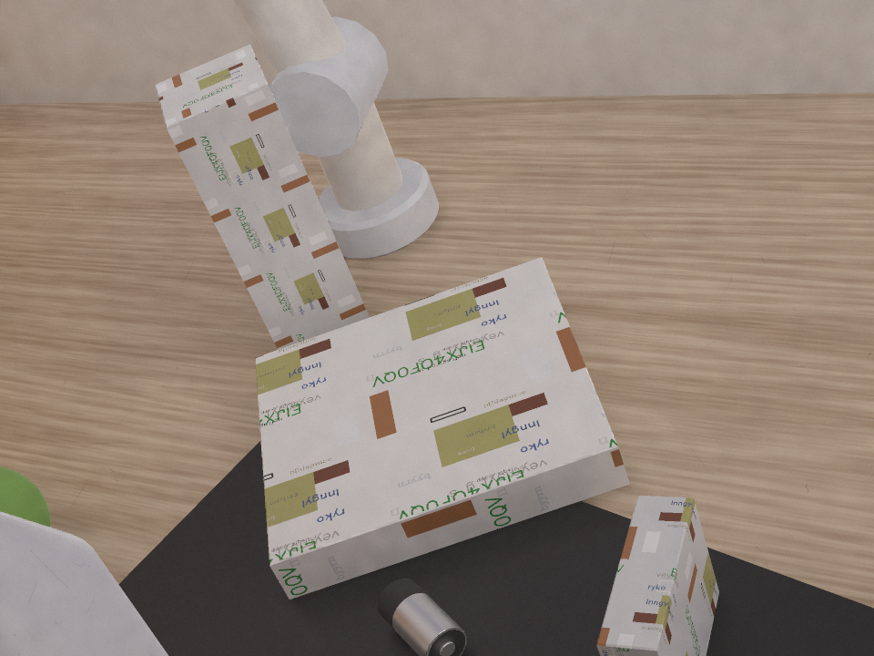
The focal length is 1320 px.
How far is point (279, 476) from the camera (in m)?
0.81
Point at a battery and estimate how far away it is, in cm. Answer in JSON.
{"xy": [421, 620], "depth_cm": 69.8}
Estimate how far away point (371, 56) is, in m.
0.97
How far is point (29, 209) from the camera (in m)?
1.27
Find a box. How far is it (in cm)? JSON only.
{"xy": [661, 584], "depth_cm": 60.6}
